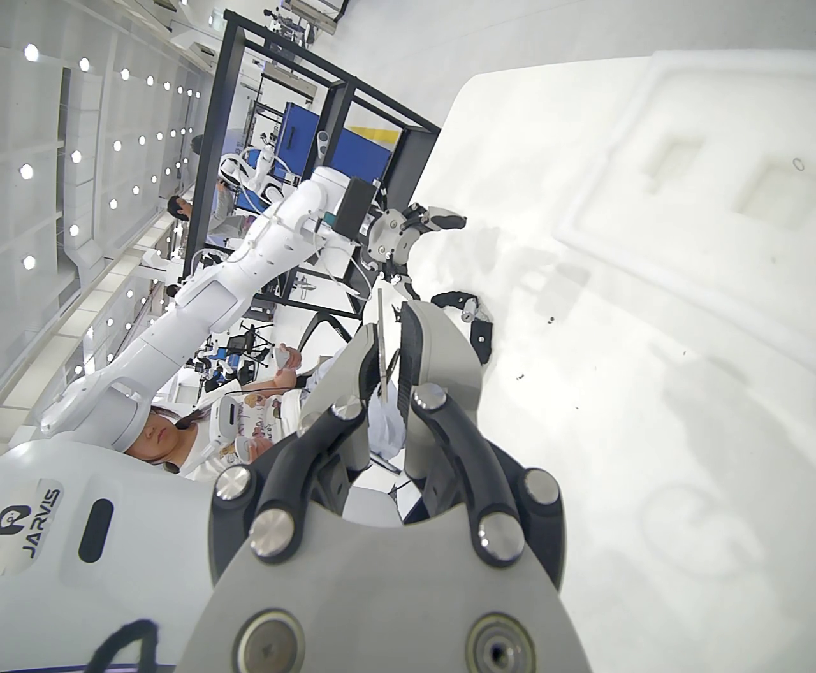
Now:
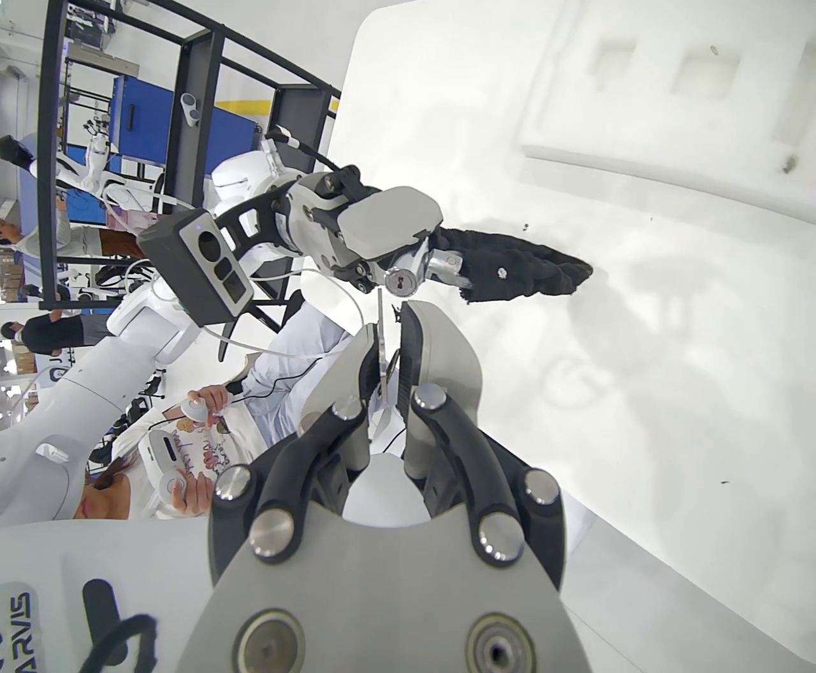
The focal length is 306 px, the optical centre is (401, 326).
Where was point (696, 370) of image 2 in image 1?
[686, 554]
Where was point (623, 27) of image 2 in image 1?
[694, 123]
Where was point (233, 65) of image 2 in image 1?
[369, 107]
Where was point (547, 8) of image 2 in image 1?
[627, 90]
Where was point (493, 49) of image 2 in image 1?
[565, 128]
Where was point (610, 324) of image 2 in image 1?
[608, 457]
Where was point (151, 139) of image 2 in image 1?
[299, 158]
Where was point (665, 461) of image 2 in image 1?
[621, 637]
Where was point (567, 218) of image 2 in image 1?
[594, 324]
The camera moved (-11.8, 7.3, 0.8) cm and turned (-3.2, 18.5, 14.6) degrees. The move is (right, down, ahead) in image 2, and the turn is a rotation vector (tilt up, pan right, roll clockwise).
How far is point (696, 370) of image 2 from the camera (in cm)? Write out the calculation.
In image 1: (686, 554)
Lens distortion: too large to triangulate
Depth: about 29.8 cm
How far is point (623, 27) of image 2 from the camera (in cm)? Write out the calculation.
In image 1: (694, 123)
Lens distortion: too large to triangulate
Depth: about 28.5 cm
